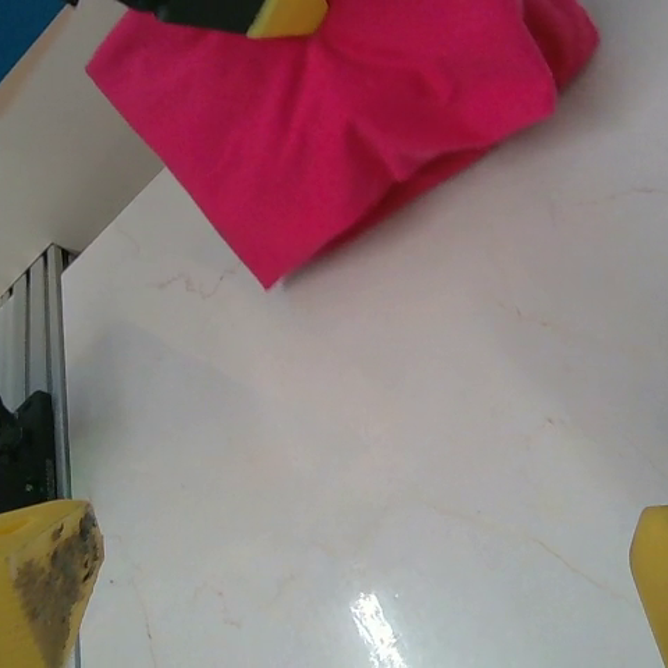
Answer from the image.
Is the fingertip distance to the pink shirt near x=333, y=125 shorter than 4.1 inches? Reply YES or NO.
NO

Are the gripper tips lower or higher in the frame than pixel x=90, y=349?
lower

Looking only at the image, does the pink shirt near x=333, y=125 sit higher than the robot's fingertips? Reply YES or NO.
YES

